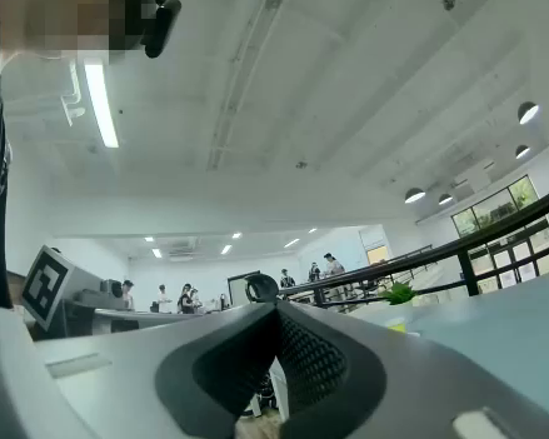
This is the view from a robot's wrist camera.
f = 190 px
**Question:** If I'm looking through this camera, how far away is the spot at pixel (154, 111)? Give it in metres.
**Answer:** 2.28 m from the camera.

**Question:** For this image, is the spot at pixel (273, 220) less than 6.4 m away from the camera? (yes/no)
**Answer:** yes

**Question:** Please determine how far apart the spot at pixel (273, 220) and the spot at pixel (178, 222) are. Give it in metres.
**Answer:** Straight line: 1.86 m.

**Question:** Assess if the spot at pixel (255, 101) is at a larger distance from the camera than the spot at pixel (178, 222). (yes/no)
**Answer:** no

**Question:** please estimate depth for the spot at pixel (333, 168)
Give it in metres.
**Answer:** The depth is 4.83 m.

